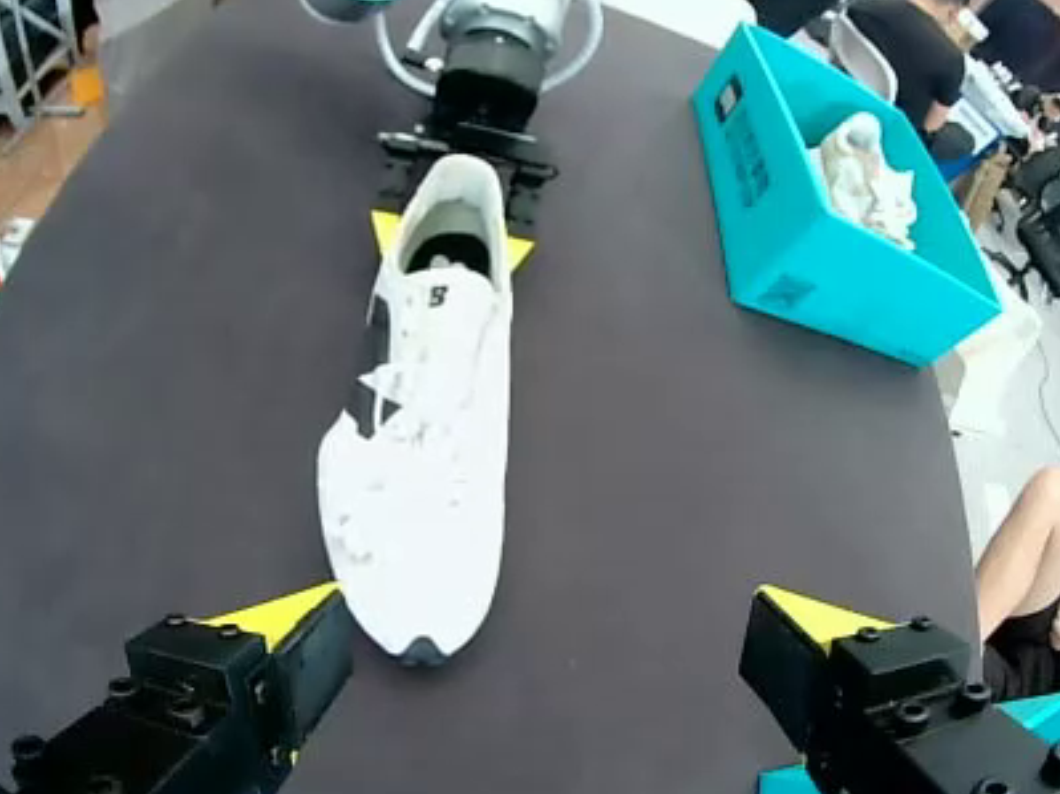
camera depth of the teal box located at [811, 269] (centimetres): 44.9
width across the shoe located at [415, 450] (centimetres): 8.8
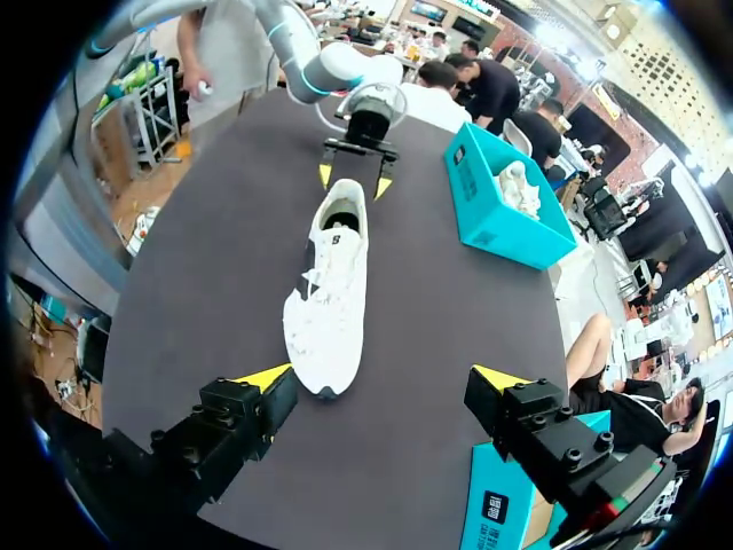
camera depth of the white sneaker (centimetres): 27.8
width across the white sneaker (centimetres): 8.7
